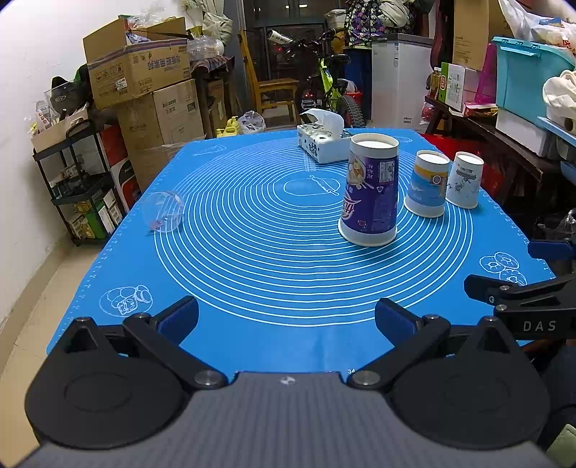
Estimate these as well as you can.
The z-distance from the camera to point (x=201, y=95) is 50.6 inches.
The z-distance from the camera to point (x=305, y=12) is 91.7 inches.
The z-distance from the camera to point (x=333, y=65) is 41.1 inches.
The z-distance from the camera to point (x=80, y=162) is 38.7 inches.
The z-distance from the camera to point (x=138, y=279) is 11.9 inches.
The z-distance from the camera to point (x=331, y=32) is 51.6 inches.
